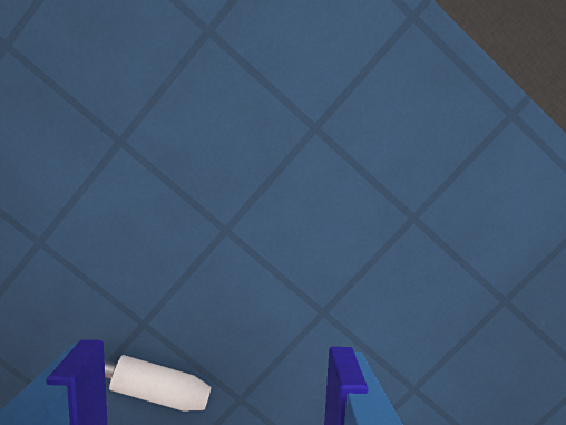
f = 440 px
[INFO] depth to the plug at (157, 384) (mm): 147
[INFO] pixel (275, 360) depth value (mm): 159
[INFO] direct distance pixel (475, 66)–the plug at (157, 384) (mm): 147
